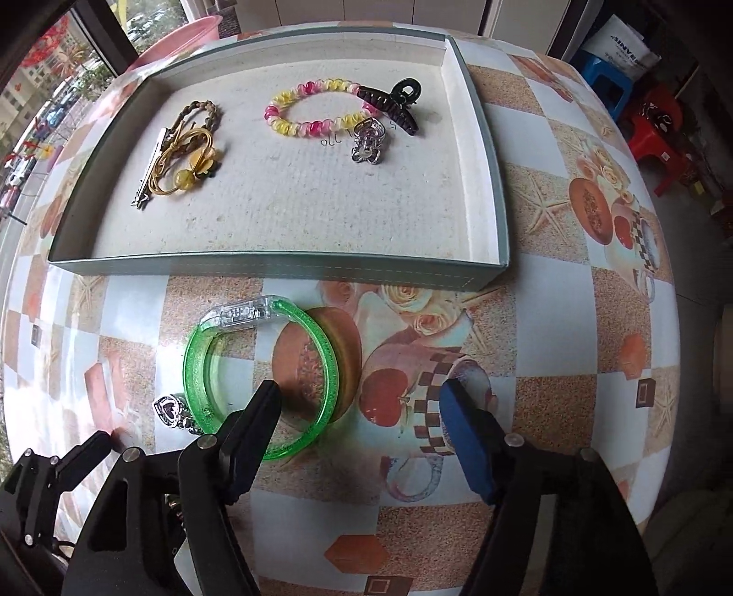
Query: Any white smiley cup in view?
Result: no
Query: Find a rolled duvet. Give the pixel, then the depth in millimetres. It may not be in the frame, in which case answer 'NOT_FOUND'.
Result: NOT_FOUND
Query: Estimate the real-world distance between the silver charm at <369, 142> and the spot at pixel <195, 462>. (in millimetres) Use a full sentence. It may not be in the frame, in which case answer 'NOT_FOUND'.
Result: Between the silver charm at <369, 142> and the spot at pixel <195, 462>, the distance is 165mm.
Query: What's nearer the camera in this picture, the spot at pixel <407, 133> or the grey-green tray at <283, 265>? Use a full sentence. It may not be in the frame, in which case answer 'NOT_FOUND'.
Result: From the camera's viewpoint, the closer of the spot at pixel <407, 133> and the grey-green tray at <283, 265> is the grey-green tray at <283, 265>.
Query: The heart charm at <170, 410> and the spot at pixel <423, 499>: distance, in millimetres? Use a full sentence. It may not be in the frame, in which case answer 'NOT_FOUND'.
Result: The distance of the heart charm at <170, 410> from the spot at pixel <423, 499> is about 135mm.
